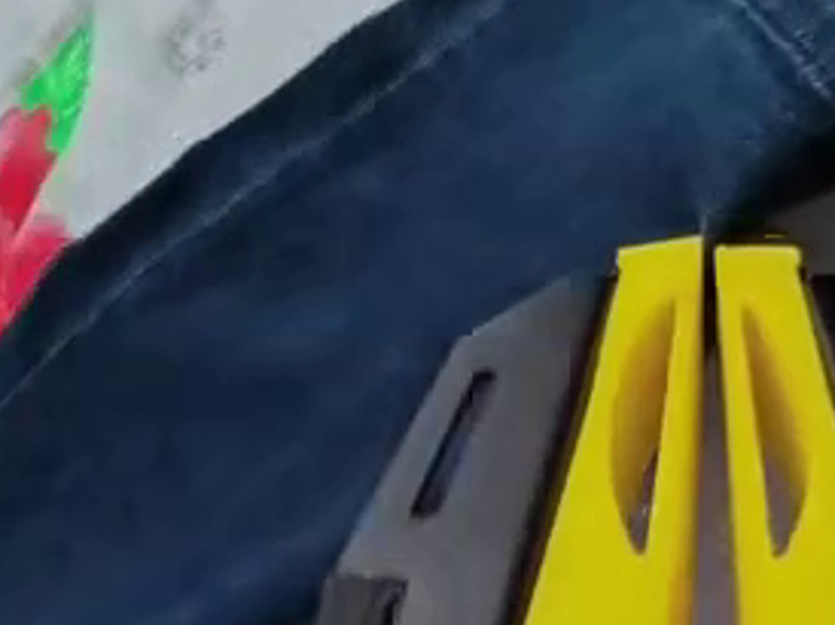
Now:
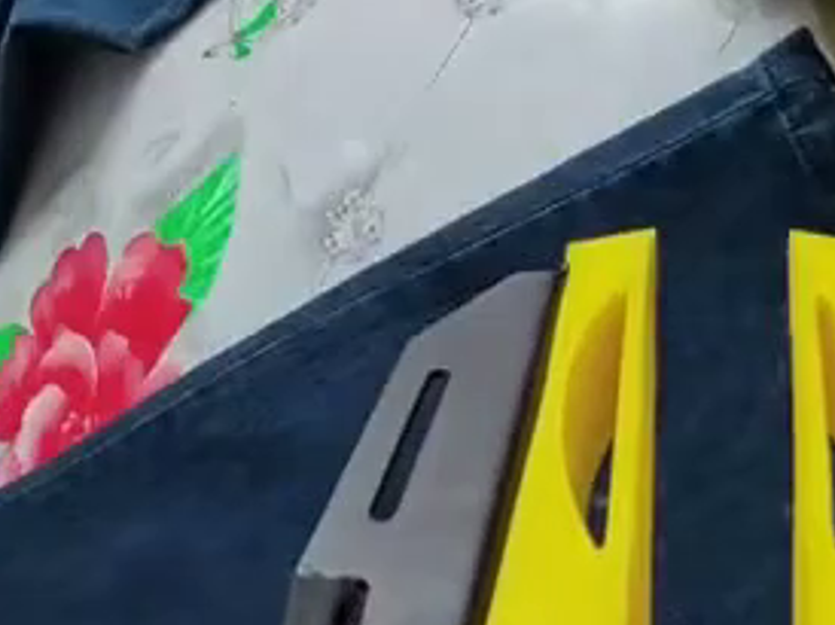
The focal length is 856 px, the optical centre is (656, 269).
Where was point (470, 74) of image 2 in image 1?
out of view
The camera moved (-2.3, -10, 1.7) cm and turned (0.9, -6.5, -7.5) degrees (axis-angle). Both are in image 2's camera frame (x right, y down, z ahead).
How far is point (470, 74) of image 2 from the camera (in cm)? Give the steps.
In image 1: out of view, so can't triangulate
Depth ≈ 34.4 cm
